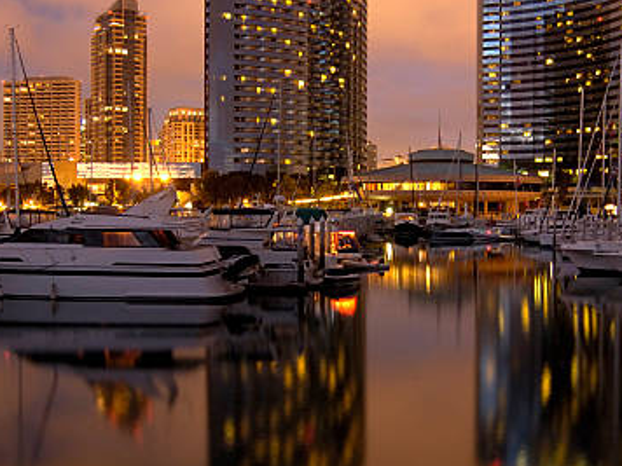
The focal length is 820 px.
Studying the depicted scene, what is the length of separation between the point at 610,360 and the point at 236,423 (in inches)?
398

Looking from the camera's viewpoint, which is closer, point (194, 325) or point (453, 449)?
point (453, 449)

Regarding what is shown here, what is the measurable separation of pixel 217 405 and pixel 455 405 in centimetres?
457

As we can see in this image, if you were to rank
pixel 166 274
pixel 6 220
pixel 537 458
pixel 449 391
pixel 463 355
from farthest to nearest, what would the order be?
pixel 6 220
pixel 166 274
pixel 463 355
pixel 449 391
pixel 537 458

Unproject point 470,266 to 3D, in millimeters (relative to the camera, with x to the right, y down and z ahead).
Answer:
(9727, 2031, 49060)

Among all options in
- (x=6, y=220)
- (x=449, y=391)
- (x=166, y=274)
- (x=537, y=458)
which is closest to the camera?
(x=537, y=458)

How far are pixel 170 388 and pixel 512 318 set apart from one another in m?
13.9

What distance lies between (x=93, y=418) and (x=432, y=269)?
32.9 metres

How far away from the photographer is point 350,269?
3724 cm

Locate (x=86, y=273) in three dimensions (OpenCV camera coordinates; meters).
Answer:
(-7.42, 1.34, 28.21)

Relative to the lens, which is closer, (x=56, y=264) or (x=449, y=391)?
(x=449, y=391)

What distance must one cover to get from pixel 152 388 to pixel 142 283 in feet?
35.8

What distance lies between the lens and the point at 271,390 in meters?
16.9

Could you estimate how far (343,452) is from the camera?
12.8 metres

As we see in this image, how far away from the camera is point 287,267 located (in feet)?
115

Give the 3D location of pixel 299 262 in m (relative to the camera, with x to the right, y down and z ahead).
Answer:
(-0.42, 1.16, 32.14)

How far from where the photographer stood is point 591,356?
20176 mm

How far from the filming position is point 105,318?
84.9 feet

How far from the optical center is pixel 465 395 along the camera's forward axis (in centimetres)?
1666

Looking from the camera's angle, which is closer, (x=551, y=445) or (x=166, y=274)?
(x=551, y=445)

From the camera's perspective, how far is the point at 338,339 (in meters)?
23.2

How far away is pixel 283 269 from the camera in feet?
115

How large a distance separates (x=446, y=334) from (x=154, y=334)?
858 centimetres
